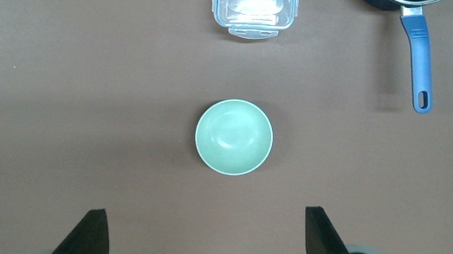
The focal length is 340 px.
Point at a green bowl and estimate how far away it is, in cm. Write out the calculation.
Pixel: (235, 137)
Edge pixels: (195, 137), (273, 137)
Size in the image = 273 - 195 = 78 px
Actual size ≈ 14.1 cm
Depth = focal length * actual size / size in the image = 340 * 14.1 / 78 = 61.5 cm
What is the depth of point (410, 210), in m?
0.650
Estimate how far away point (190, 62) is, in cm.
62.2
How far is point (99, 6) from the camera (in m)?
0.610
